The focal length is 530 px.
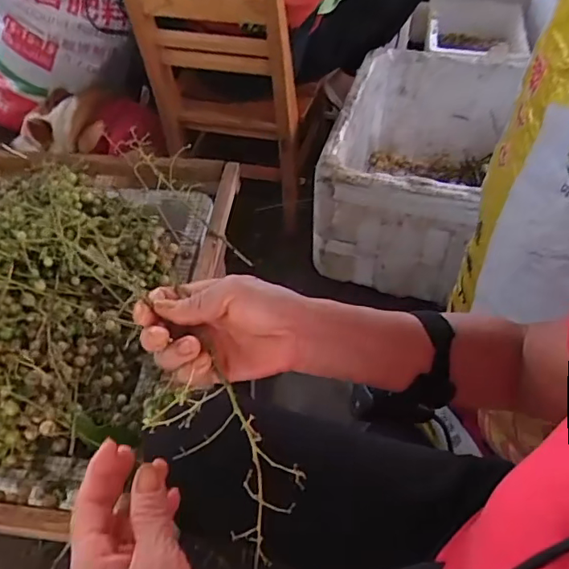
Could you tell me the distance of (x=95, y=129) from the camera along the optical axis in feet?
4.224

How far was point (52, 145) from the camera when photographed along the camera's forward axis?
1.360 metres

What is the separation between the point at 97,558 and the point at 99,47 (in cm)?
122.3

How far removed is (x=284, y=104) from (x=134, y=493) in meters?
0.837

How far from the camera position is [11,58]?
50.06 inches

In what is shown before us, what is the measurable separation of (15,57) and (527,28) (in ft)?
4.246

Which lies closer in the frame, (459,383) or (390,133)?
(459,383)

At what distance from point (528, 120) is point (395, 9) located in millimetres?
774

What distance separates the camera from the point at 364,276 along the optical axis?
1089 mm

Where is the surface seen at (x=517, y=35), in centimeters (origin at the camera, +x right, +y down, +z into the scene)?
(62.1, -66.4, 142.7)

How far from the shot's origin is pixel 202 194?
2.890 ft

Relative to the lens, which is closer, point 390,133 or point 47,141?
point 390,133

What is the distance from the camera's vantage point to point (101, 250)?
2.273ft

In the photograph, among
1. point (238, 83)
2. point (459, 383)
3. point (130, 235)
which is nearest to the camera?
point (459, 383)

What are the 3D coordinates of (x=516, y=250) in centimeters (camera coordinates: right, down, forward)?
(23.1, -3.4, 53.3)

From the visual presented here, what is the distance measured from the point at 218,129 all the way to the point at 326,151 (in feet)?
0.866

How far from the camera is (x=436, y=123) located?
1167 millimetres

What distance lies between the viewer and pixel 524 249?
1.716 feet

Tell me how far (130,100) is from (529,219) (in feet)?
3.681

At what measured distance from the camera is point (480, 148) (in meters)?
1.216

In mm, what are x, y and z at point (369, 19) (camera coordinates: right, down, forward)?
(174, -543, 1097)

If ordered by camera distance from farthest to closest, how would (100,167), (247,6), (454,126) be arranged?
(454,126) → (100,167) → (247,6)

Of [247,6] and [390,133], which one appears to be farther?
[390,133]
